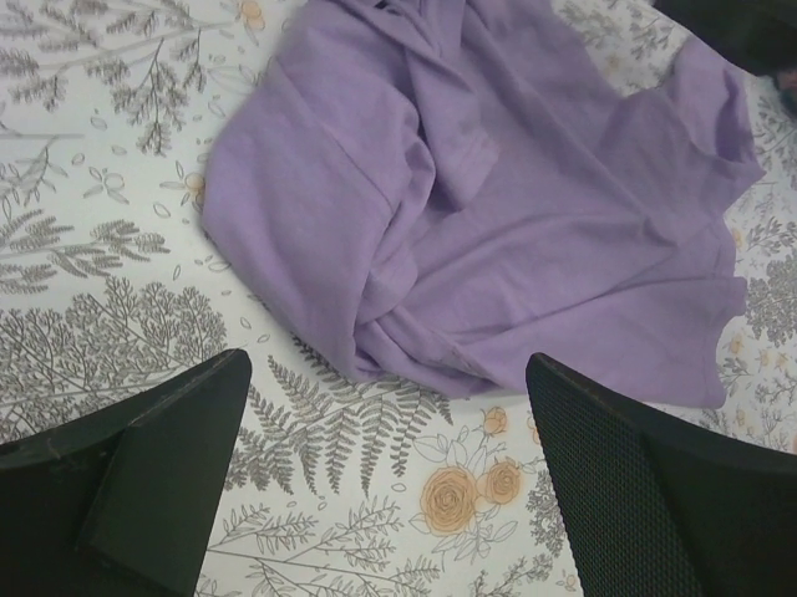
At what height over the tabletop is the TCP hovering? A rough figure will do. 124 mm
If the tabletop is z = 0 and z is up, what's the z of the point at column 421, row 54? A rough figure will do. 48 mm
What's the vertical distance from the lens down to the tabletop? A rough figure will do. 260 mm
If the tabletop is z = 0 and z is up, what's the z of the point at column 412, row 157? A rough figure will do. 39 mm
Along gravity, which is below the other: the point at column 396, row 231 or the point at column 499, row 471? The point at column 499, row 471
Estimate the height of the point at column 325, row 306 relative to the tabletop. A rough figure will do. 31 mm
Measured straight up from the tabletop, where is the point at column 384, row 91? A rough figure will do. 44 mm
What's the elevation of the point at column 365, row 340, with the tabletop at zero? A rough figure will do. 29 mm
